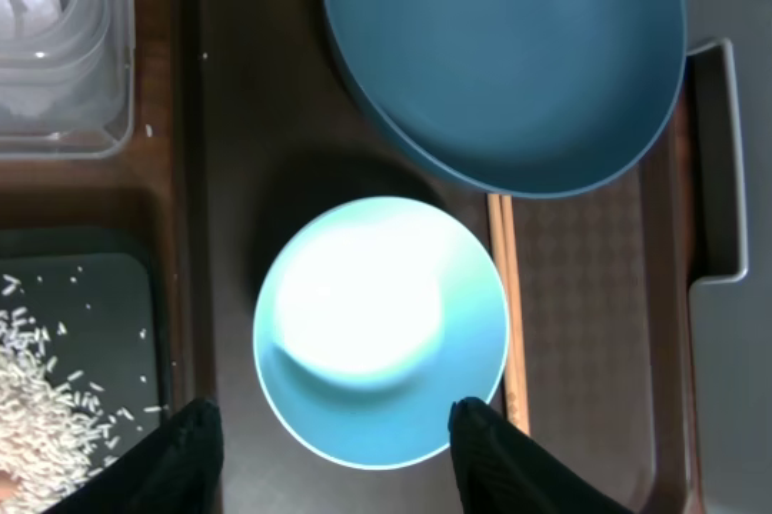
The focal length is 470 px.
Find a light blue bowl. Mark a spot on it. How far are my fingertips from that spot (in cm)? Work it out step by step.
Where the fingertips would meet: at (329, 422), depth ≈ 9.5 cm
Light blue bowl: at (363, 390), depth ≈ 24.4 cm
Ahead = object depth - fingertip depth = 24.4 - 9.5 = 14.9 cm
Right of the fingertips ≈ 1.6 cm
Down from the fingertips ≈ 3.6 cm
Distance = √(ahead² + right² + down²) = √(14.9² + 1.6² + 3.6²) = 15.4 cm
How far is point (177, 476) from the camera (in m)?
0.072
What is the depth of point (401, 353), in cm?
25.1
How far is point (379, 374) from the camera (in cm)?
24.8
